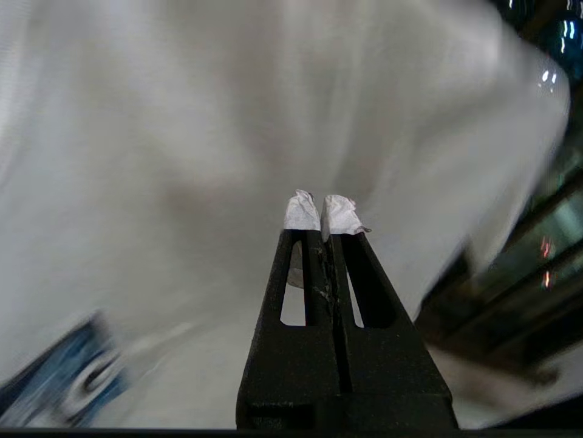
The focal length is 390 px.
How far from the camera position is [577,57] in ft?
1.763

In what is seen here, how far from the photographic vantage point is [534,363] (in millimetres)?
961

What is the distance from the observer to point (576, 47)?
1.735 ft

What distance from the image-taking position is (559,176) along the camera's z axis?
0.667m

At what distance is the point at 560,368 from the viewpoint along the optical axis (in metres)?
0.977

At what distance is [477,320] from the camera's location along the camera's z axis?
2.939 ft

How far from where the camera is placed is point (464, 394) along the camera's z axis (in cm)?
94.7

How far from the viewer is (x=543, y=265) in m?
0.795

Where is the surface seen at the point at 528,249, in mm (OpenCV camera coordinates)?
(468, 61, 778)

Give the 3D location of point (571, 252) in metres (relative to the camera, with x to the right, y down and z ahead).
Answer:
(0.544, 0.065, 0.765)

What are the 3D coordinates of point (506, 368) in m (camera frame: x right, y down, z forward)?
(0.515, 0.360, 0.942)

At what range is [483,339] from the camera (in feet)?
3.013
